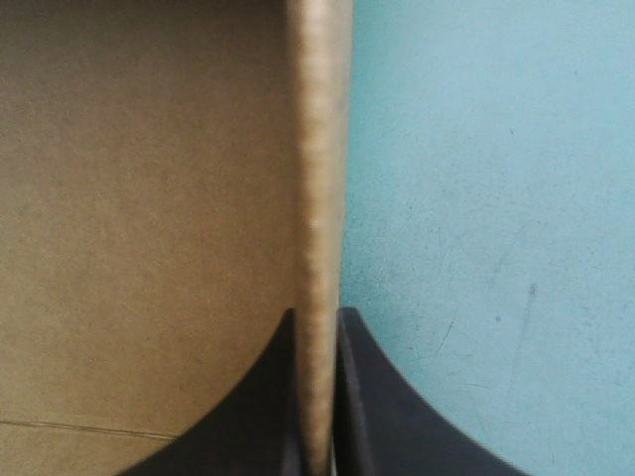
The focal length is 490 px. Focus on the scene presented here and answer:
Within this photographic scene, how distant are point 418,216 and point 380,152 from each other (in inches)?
2.86

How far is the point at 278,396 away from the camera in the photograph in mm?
80

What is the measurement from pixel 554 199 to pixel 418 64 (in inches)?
7.18

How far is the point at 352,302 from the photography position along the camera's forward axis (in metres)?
0.416

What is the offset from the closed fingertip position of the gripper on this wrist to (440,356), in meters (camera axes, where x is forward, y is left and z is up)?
(0.269, -0.097, -0.081)

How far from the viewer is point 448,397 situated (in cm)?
38.0

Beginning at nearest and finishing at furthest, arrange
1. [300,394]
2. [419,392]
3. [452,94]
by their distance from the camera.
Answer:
[300,394] < [419,392] < [452,94]

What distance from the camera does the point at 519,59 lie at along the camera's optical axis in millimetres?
474

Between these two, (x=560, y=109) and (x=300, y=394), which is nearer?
(x=300, y=394)

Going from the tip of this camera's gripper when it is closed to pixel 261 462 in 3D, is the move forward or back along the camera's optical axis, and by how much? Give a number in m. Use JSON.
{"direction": "back", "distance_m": 0.061}

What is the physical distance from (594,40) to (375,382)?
1.649 ft

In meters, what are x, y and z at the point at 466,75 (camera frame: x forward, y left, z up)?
(0.477, -0.146, 0.135)

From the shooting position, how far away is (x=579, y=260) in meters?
0.402

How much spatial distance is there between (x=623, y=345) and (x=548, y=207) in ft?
0.394

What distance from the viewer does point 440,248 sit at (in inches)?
16.61

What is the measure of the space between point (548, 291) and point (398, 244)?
12.4 cm

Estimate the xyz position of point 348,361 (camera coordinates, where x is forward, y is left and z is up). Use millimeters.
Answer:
(91, -6, -27)

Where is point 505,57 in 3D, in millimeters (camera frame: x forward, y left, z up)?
(478, -183, 153)

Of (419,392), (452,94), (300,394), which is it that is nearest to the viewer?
(300,394)

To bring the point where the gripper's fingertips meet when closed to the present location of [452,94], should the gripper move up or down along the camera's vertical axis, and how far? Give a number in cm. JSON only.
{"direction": "up", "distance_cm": 14.7}

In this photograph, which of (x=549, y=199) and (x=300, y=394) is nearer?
(x=300, y=394)

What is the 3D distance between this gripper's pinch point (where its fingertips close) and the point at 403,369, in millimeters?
293

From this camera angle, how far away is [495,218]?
424 mm

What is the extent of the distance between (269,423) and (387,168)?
1.300 feet

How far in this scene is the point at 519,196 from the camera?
0.428 m

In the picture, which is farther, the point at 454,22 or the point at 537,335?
the point at 454,22

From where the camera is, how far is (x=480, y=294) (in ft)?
1.325
